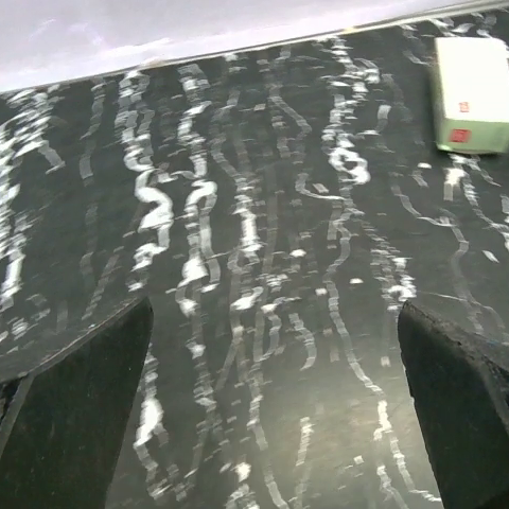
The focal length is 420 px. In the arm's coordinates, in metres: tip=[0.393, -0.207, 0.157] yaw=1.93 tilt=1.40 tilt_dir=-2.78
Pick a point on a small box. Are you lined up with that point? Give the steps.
Small box: at (477, 108)
Where the gripper would land, going straight down: (281, 394)
Offset right in the picture ≈ 0.158 m
Offset up in the picture ≈ 0.208 m
Picture right, in the arm's axes = (cos(yaw), sin(yaw)) = (cos(1.93), sin(1.93)) = (-0.352, 0.936)
Picture up, in the arm's axes = (-sin(yaw), cos(yaw)) = (-0.936, -0.352)
Move = offset right × picture right + offset up × picture up = 0.158 × (-0.352, 0.936) + 0.208 × (-0.936, -0.352) = (-0.250, 0.075) m
New position = tip + move = (0.393, -0.207) + (-0.250, 0.075) = (0.143, -0.132) m
Distance to move = √((-0.250)² + 0.075²) = 0.261 m
Lined up (within 0.02 m)? 0.261 ≥ 0.02, so no
